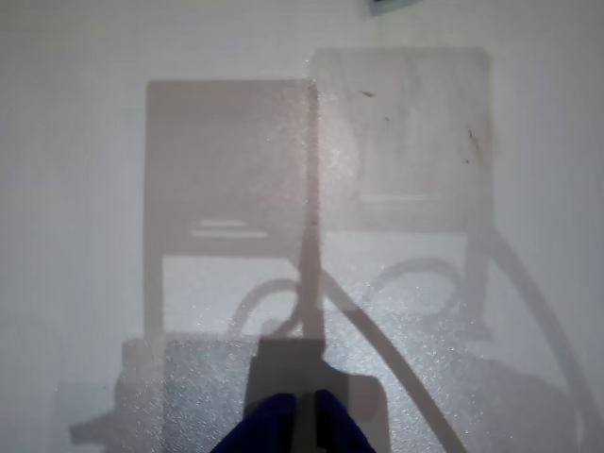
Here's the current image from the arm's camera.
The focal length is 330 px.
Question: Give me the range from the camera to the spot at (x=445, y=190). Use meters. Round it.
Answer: 0.10

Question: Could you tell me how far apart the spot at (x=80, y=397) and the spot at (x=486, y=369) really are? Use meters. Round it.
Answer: 0.13

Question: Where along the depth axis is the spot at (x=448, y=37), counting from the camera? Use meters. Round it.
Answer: 0.10

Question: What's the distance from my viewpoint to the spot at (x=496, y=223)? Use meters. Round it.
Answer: 0.10

